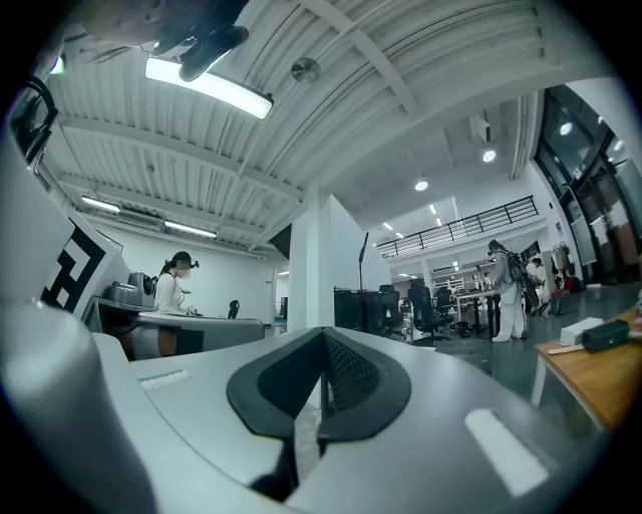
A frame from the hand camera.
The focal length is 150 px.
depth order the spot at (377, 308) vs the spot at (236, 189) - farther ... spot at (377, 308)
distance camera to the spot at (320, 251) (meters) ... 1.67
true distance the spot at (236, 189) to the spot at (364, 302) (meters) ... 2.85
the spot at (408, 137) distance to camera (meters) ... 1.14
